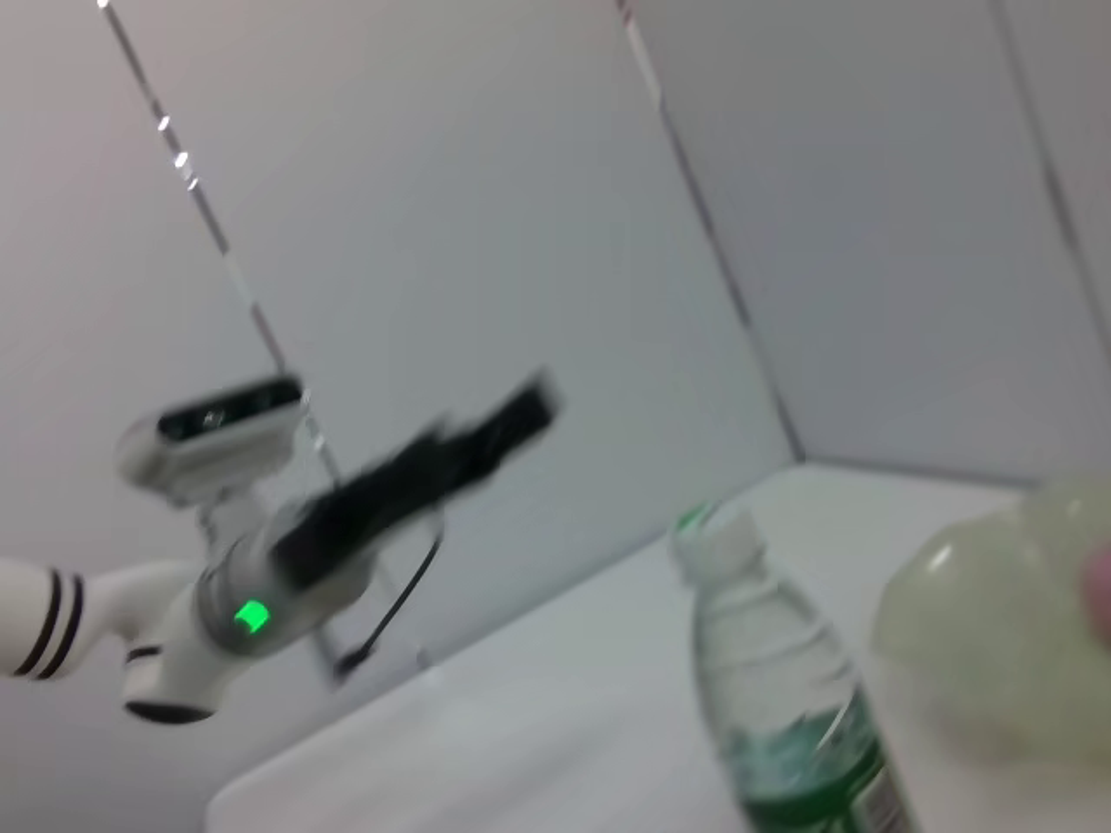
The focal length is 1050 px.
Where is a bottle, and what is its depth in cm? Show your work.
Location: (785, 707)
Opposite edges: (702, 709), (847, 654)
Size in pixels = √((847 − 702)² + (709 − 654)²) = 155 px
Actual size ≈ 5.8 cm
Distance from the camera = focal length × actual size / size in pixels = 1050 × 5.8 / 155 = 39.3 cm
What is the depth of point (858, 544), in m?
0.784
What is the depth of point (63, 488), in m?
0.830
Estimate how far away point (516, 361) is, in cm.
94.1
